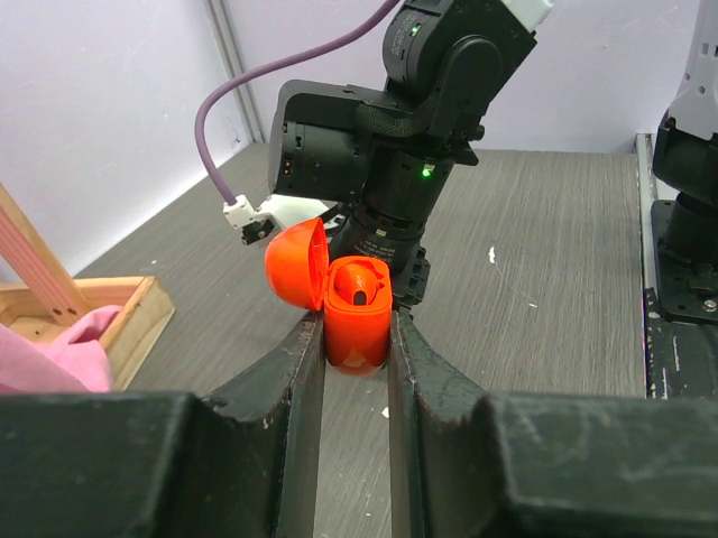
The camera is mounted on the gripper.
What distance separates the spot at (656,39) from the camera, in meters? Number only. 0.60
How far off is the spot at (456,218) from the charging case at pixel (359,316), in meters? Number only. 0.48
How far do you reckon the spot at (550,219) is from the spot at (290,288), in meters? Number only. 0.50
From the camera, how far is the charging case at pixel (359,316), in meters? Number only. 0.12
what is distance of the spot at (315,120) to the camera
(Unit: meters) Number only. 0.25
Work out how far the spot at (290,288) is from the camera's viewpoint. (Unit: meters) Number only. 0.13
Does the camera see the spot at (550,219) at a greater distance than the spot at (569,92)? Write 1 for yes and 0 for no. 0
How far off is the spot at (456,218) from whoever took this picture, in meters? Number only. 0.58
